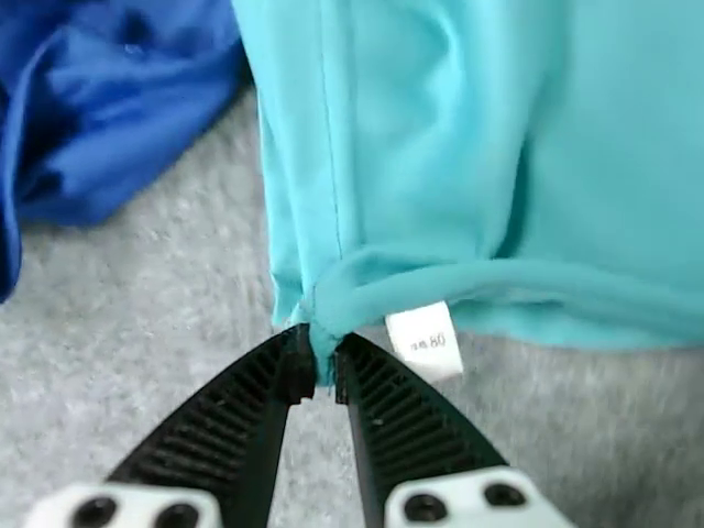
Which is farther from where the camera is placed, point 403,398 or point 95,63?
point 95,63

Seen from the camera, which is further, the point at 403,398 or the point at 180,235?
the point at 180,235

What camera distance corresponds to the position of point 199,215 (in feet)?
0.512

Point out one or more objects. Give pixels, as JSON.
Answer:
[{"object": "collar label", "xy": [424, 342]}]

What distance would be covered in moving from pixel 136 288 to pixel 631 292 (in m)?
0.146

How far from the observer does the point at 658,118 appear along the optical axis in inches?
4.95

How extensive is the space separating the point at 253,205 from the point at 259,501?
0.089 meters

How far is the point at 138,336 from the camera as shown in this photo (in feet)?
0.550

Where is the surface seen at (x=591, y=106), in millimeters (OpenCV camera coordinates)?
(63, -38, 126)

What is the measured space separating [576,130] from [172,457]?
11.9 centimetres

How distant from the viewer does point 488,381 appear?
15.2 centimetres

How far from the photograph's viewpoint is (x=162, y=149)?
0.459 ft

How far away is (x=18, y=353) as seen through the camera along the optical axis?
0.177 metres

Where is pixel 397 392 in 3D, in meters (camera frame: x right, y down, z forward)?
(0.012, 0.028, 0.104)

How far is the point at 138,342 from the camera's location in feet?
0.552

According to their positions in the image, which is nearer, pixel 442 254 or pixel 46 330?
pixel 442 254

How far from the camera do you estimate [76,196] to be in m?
0.143

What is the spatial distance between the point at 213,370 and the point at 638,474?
0.442ft
